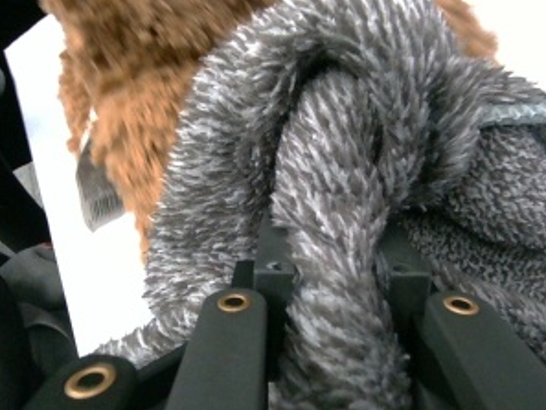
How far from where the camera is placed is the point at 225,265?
0.101m

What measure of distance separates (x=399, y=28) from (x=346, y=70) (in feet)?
0.042

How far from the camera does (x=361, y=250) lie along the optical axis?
0.256 feet

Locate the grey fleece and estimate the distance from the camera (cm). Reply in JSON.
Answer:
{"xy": [337, 293], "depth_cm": 7.3}

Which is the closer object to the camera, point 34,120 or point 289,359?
point 289,359

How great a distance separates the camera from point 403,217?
0.097m

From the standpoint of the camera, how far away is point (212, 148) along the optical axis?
0.314 feet

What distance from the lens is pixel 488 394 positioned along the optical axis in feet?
0.162

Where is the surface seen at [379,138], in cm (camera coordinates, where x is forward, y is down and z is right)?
(8.4, -1.4, 2.2)

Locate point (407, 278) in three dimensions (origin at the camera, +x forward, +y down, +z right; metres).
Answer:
(0.074, 0.014, 0.025)

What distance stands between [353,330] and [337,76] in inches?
2.00

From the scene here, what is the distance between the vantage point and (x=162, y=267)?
106 mm

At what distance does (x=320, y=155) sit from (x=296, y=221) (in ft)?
0.048

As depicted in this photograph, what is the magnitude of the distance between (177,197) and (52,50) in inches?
17.52

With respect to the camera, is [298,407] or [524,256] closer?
[298,407]

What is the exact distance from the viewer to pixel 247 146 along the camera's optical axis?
0.093 meters

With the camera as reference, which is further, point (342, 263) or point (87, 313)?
point (87, 313)

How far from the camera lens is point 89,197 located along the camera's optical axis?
0.272 meters
